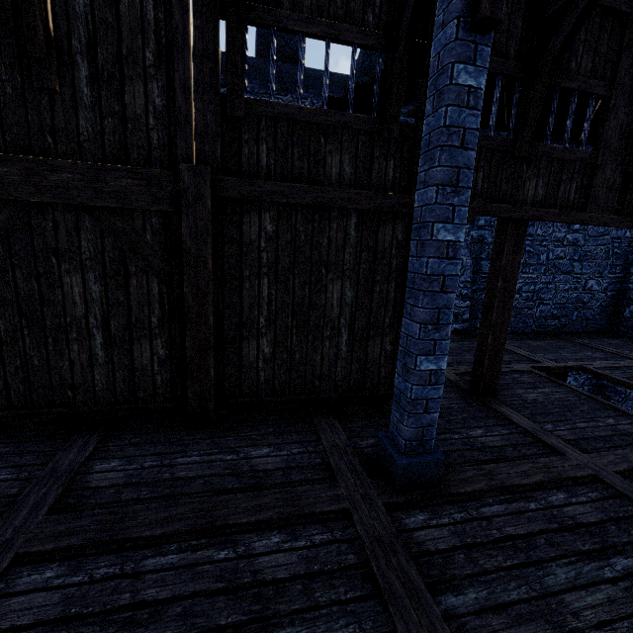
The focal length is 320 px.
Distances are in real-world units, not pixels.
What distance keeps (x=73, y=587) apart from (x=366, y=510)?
229 centimetres

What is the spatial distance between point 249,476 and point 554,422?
15.0 ft

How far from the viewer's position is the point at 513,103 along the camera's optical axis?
444cm

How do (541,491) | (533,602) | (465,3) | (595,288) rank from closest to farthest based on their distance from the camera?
1. (533,602)
2. (465,3)
3. (541,491)
4. (595,288)

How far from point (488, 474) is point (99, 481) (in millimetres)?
4134

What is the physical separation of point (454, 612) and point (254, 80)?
10786mm

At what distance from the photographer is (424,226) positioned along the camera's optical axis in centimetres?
285

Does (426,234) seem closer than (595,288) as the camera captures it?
Yes

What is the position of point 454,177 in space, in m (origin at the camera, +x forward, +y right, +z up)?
(2.71, 1.18, 1.19)

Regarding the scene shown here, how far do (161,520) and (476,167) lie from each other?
5558 millimetres

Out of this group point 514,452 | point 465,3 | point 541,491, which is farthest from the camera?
point 514,452

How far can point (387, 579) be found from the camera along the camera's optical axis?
92.7 inches

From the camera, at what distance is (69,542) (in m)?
2.50

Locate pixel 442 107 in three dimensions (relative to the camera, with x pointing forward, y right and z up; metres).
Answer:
(2.61, 1.04, 1.73)

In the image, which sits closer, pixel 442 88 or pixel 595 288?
pixel 442 88

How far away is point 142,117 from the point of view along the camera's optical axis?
348 centimetres

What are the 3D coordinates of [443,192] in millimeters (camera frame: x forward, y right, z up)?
(2715, 1090, 1065)

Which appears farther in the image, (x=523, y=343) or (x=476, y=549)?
(x=523, y=343)

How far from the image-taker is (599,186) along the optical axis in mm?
4934

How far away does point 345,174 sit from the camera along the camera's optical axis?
409 centimetres

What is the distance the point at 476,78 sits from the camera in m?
2.57

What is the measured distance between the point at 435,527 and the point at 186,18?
222 inches

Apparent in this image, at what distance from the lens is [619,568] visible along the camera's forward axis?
2.57 meters
